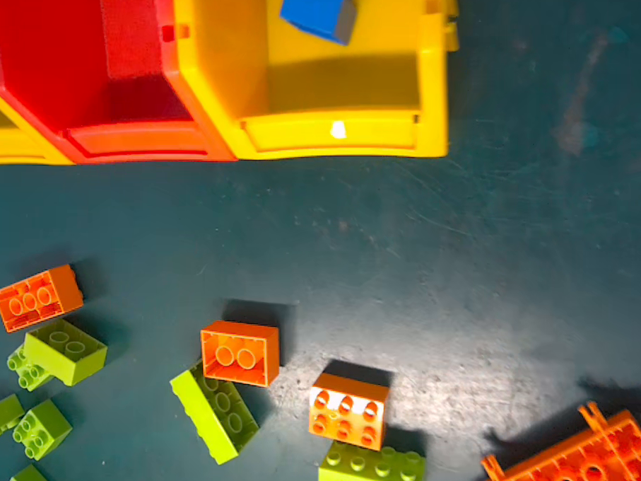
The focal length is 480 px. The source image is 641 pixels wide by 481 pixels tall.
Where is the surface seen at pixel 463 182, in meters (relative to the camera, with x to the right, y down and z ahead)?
(0.083, -0.030, 0.270)

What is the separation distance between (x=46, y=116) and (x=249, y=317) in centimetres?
16.8

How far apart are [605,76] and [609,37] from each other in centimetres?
1.7

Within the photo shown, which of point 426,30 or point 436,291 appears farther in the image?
point 436,291

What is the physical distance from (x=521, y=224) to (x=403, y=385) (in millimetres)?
119

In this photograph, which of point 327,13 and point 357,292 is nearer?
point 327,13

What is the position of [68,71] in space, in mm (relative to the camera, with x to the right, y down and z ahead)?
(-154, -96, 304)

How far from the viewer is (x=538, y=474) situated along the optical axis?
26.6 cm

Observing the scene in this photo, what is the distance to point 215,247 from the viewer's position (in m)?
0.333

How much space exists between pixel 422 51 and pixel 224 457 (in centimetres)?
26.6

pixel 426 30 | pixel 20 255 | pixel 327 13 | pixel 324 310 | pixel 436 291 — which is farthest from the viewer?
pixel 20 255

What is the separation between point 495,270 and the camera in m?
0.271

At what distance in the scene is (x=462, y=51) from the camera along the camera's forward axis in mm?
259

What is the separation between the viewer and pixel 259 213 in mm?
317

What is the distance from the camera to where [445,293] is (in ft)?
0.928

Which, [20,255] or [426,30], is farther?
[20,255]

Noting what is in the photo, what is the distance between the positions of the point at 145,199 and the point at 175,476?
207mm

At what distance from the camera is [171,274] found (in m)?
0.350

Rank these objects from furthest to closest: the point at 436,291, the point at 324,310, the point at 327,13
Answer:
the point at 324,310
the point at 436,291
the point at 327,13

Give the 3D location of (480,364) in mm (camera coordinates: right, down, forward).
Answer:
(98, 70, 282)

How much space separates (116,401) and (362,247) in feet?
0.795

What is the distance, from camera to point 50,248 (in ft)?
1.265

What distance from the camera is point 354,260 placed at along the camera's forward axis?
299 millimetres
